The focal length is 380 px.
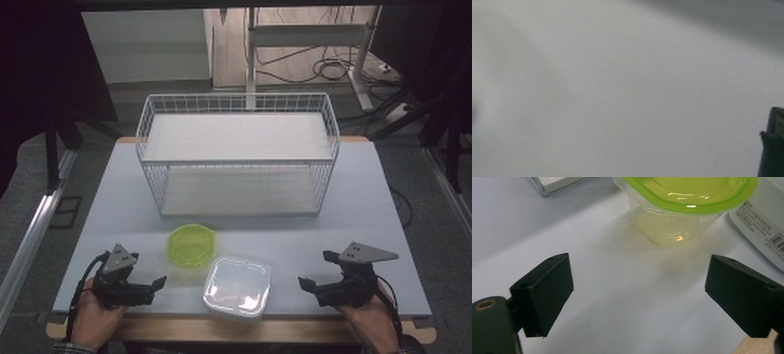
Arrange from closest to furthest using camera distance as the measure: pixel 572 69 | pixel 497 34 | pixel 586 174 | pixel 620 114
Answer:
pixel 586 174 → pixel 620 114 → pixel 572 69 → pixel 497 34

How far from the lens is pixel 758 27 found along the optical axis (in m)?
0.223

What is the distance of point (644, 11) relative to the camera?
9.42 inches

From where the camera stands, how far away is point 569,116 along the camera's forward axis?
18.9 centimetres

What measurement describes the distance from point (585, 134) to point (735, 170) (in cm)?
6.7

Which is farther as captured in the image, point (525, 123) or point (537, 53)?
point (537, 53)

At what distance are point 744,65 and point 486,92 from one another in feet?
0.446

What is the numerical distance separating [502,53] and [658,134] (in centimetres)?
10.7

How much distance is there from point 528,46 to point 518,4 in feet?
0.150

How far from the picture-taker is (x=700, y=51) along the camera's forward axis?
21.4cm

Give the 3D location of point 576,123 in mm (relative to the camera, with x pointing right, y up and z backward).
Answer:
(-26, -17, -186)

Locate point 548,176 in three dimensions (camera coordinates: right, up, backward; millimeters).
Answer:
(-36, -40, -168)

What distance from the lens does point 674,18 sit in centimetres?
23.3

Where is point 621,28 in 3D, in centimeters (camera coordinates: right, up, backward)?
(-0.5, 3.5, -23.0)

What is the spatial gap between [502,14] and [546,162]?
4.80 inches

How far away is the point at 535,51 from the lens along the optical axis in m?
0.222

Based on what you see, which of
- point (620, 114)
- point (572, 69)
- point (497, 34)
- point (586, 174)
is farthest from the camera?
point (497, 34)

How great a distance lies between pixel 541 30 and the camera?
234 mm

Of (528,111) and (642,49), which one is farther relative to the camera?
(642,49)

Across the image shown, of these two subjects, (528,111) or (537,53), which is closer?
(528,111)

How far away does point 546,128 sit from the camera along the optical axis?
185 mm

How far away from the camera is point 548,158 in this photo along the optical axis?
0.174 m
